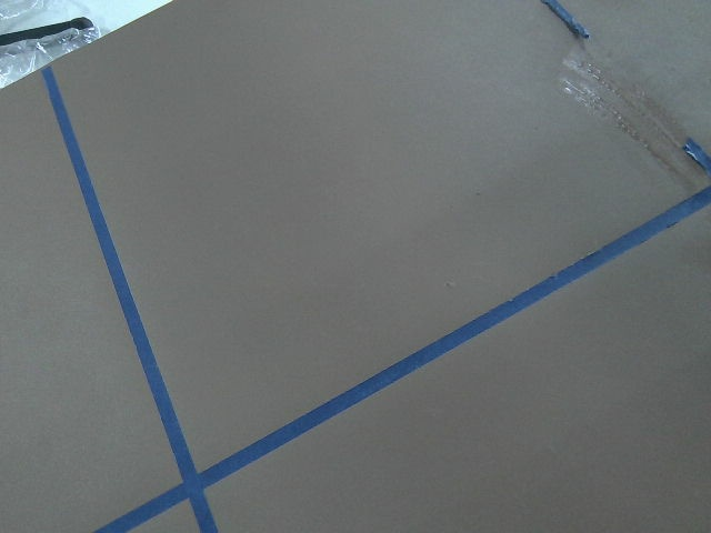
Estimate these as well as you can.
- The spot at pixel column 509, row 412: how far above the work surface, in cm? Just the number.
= 0.0
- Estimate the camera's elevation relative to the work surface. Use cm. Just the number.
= 33.8
